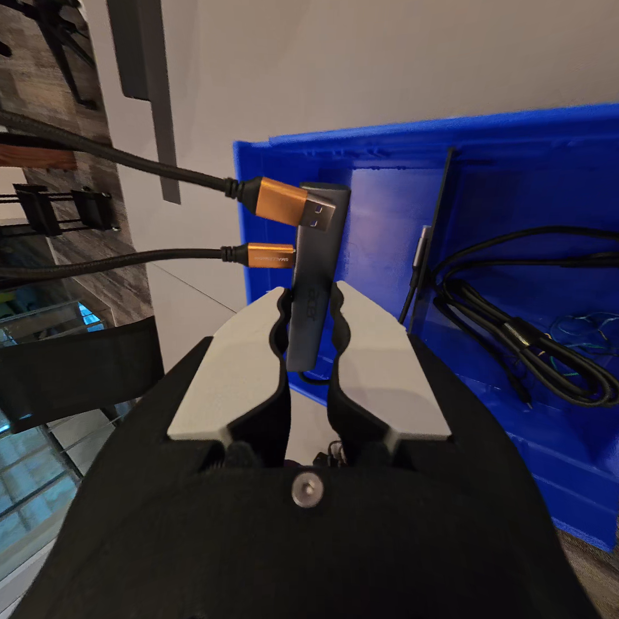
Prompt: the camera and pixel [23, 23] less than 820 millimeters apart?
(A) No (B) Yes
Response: (A)

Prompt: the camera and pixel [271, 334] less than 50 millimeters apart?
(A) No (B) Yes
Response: (A)

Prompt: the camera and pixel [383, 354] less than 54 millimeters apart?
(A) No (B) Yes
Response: (A)

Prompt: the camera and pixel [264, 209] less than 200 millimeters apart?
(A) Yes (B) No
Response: (A)

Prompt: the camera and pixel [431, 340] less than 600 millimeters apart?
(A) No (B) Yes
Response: (B)

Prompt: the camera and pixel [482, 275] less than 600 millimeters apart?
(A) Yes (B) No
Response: (A)

